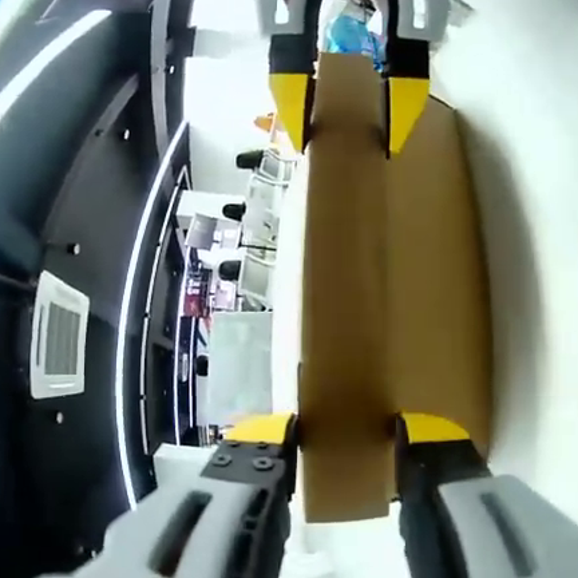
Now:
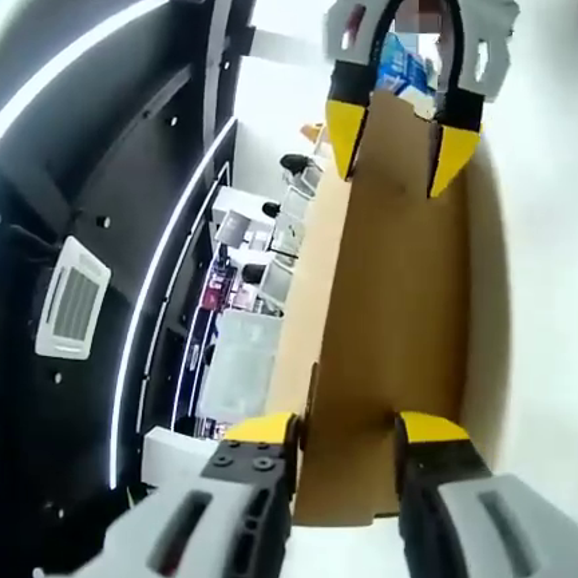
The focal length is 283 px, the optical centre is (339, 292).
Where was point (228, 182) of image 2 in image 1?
[188, 186]
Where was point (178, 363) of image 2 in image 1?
[170, 376]
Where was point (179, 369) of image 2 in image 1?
[173, 382]
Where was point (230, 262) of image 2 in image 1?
[203, 265]
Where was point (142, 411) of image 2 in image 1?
[146, 431]
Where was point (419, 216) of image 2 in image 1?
[425, 198]
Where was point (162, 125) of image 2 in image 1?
[115, 140]
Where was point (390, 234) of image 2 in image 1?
[405, 219]
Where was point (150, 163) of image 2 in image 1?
[109, 182]
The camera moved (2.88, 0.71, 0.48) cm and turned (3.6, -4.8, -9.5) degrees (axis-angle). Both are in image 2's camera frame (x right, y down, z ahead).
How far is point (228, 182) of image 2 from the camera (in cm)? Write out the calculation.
In image 1: (188, 186)
Lens distortion: too large to triangulate
Estimated depth ≈ 556.6 cm
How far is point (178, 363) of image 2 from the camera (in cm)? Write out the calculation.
In image 1: (170, 376)
Lens distortion: too large to triangulate
Estimated depth ≈ 478.5 cm
